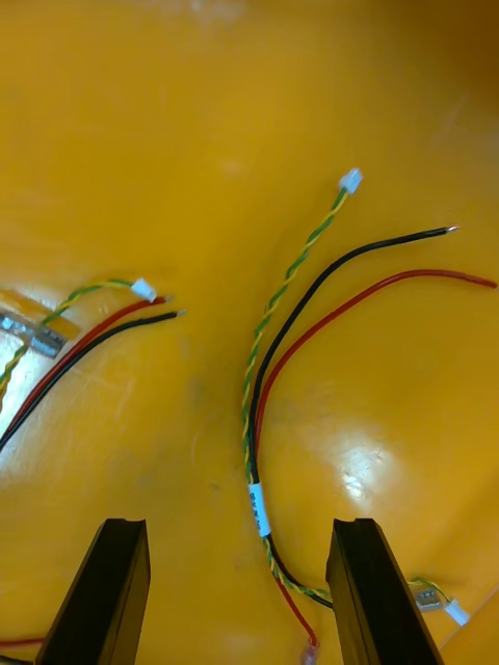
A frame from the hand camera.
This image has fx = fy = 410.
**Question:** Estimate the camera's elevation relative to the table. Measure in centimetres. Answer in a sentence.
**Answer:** It's 11.4 centimetres up.

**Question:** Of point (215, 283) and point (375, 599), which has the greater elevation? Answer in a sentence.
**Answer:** It's point (375, 599).

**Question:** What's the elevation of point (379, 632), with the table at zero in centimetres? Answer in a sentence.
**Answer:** Its height is 6.6 centimetres.

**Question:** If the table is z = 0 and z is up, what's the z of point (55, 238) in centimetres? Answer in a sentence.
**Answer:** Its height is 0.0 centimetres.

